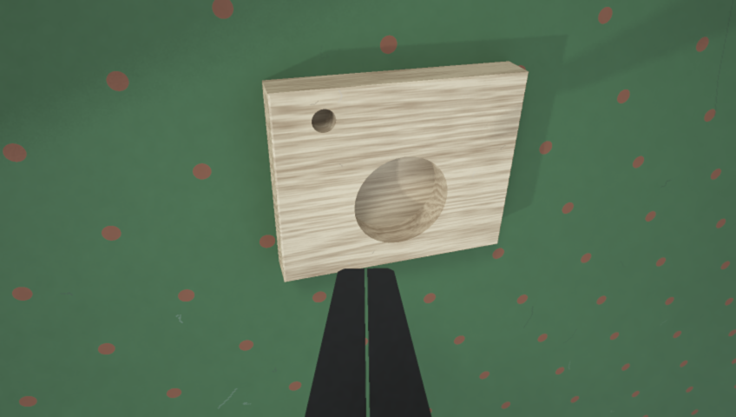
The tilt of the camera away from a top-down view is 36°.
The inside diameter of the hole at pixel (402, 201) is 0.03m.
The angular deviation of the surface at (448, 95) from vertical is 90°.
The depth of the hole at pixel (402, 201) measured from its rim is 0.01m.
